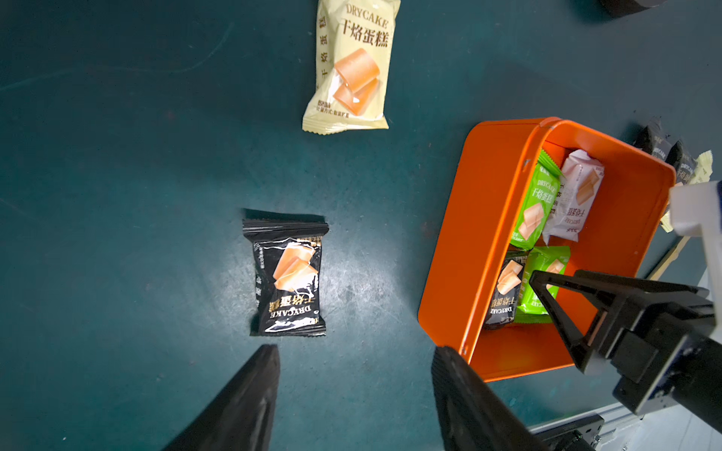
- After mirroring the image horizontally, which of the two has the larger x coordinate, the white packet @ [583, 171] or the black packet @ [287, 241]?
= the black packet
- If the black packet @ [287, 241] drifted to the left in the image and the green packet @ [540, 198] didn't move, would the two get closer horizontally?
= no
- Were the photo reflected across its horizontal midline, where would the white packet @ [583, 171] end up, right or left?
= right
